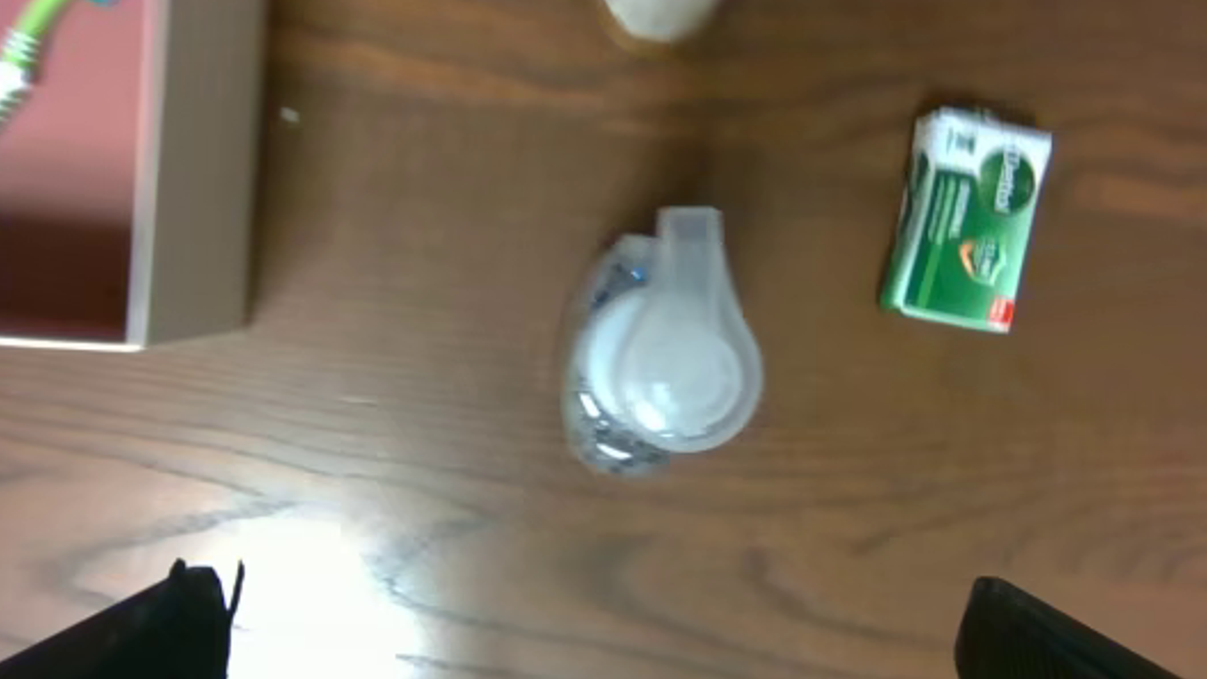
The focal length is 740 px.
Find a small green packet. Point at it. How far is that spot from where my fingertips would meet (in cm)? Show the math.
Where the fingertips would meet: pixel (588, 632), depth ≈ 9.5 cm
Small green packet: pixel (979, 158), depth ≈ 31.2 cm
Forward = object depth − fingertip depth = 31.2 − 9.5 = 21.7 cm
Right of the fingertips ≈ 16.5 cm
Down from the fingertips ≈ -12.0 cm
Straight-line distance = √(forward² + right² + down²) = √(21.7² + 16.5² + (-12.0)²) = 29.8 cm
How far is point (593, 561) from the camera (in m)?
0.344
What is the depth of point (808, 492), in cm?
35.0
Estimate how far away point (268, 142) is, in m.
0.314
